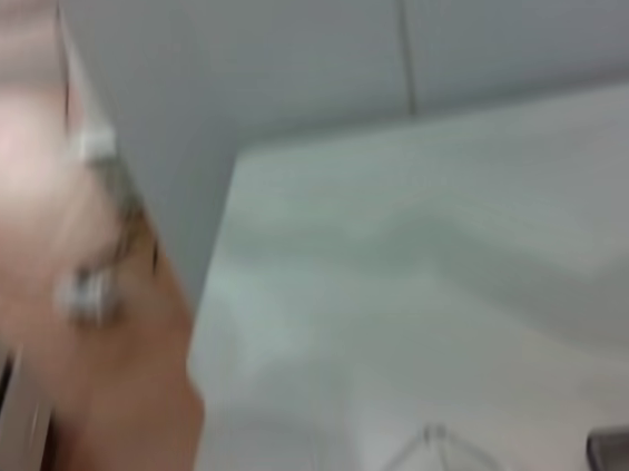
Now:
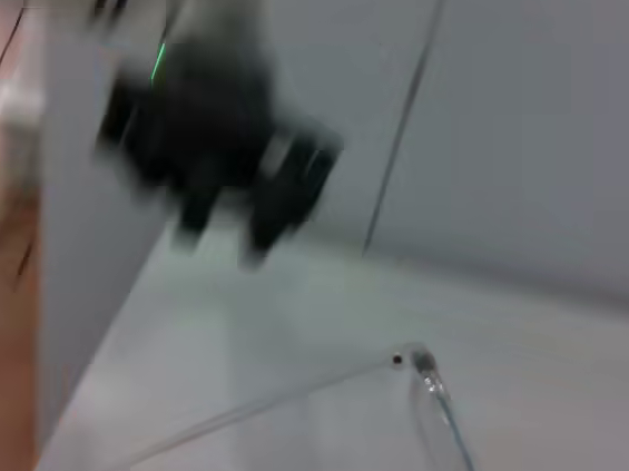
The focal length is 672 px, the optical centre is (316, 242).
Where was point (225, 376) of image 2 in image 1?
[318, 281]
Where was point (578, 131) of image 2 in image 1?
out of view
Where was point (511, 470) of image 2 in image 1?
[583, 265]
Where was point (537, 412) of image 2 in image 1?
[598, 215]
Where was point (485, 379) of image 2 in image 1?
[543, 206]
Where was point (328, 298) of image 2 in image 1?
[386, 197]
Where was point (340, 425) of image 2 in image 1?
[423, 283]
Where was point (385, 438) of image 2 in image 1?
[464, 279]
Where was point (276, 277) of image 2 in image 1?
[337, 198]
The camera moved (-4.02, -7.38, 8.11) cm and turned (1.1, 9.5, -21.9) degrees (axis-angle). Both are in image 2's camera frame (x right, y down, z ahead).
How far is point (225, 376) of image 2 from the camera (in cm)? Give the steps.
Match in image 1: (318, 281)
Lens distortion: small
Corrected for the turn = (318, 281) rotated by (-1.1, -9.5, 21.9) degrees = (191, 271)
Parallax in y = 271 - 376 = -105 px
Pixels from centre = 271 - 242 = 29 px
Depth = (focal length * move down - pixels from centre * move ahead) / parallax = (672 * (-7.38) - 29 * 8.11) / (-105) = (-4959.36 - 235.19) / (-105) = -5194.55 / (-105) = 49.5 cm
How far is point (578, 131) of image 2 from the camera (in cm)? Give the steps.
Match in image 1: out of view, so can't triangulate
Depth by eye ≈ 75.7 cm
